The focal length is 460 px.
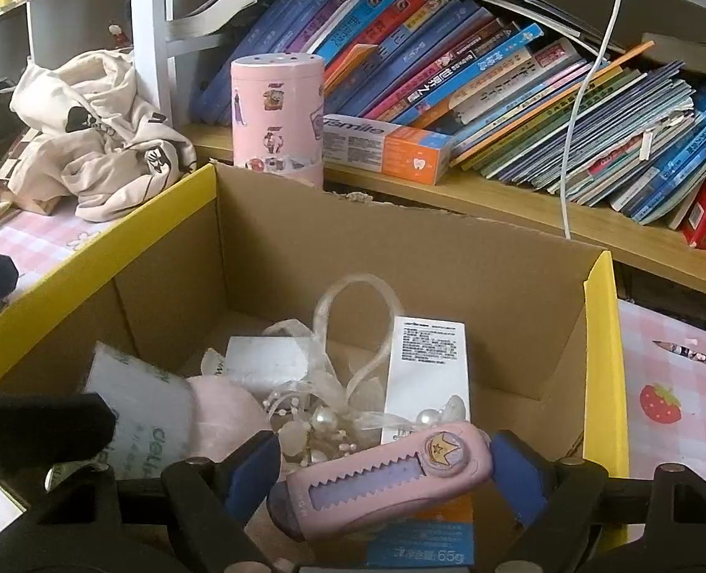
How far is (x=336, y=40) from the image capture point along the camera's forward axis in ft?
1.502

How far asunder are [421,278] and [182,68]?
0.450m

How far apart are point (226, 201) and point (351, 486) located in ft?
0.686

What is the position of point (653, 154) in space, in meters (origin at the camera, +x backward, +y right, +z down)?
(-0.377, 0.293, -0.139)

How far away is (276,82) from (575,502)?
356 millimetres

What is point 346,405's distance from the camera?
203mm

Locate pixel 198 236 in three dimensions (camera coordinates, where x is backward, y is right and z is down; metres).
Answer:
(-0.277, -0.096, -0.032)

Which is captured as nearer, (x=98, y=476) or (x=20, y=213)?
(x=98, y=476)

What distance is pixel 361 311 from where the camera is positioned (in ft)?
0.933

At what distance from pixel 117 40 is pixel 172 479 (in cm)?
71.8

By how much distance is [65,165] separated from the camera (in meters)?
0.450

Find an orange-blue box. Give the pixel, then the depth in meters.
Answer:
[423,536], 0.154 meters

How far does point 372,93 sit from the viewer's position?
1.559 feet

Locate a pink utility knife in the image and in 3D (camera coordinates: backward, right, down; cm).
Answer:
(386, 484), at (-12.2, 0.9, 5.5)

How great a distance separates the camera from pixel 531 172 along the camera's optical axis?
1.448 ft

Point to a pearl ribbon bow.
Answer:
(330, 413)

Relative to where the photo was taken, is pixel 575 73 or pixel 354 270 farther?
pixel 575 73

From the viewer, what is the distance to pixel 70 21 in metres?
0.663

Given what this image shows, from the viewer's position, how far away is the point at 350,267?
27.1 centimetres

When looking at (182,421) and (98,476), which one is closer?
(98,476)
